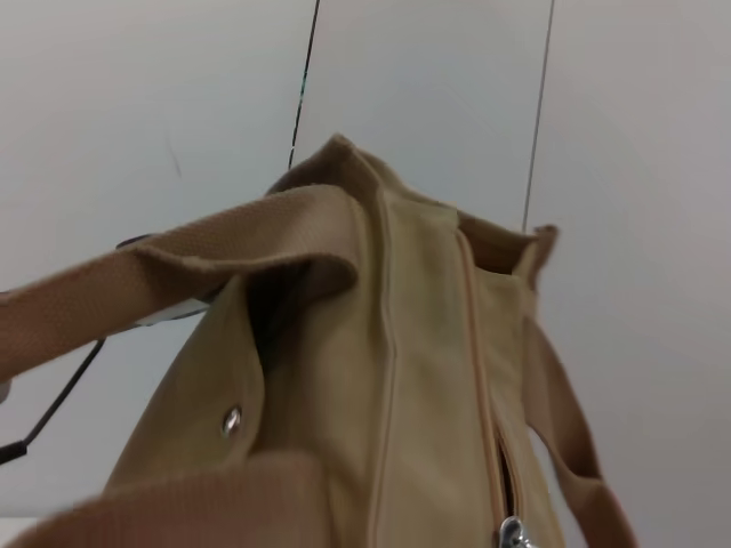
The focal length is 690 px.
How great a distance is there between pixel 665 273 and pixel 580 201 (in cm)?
10.6

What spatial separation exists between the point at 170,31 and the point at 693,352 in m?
0.681

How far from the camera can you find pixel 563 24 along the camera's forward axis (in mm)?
698

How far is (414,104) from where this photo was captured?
812 mm

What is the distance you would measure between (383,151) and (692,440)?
0.465m

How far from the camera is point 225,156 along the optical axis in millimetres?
893

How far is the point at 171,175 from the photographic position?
846 mm

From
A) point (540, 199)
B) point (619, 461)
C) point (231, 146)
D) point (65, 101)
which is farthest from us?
point (231, 146)

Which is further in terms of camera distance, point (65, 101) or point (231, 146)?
point (231, 146)

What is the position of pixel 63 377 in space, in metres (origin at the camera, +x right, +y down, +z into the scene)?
(-0.342, 0.112, 0.770)

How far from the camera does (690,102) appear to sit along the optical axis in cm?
59.7

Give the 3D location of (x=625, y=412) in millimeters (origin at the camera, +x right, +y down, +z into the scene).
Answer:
(208, 114, 576)

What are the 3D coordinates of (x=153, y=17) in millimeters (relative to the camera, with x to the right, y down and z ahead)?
(-262, -308, 832)

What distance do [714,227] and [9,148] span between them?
0.682 meters

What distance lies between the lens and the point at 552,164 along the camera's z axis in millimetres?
672

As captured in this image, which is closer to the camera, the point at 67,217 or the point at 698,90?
the point at 698,90

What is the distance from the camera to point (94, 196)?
787 mm

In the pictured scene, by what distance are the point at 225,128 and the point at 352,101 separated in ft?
0.548

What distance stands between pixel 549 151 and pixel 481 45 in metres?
0.166

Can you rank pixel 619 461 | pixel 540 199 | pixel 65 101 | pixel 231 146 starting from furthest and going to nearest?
pixel 231 146 > pixel 65 101 > pixel 540 199 > pixel 619 461

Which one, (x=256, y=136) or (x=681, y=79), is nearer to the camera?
(x=681, y=79)

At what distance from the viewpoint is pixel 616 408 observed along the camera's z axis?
0.581 m

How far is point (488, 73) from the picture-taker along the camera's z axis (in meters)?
0.748
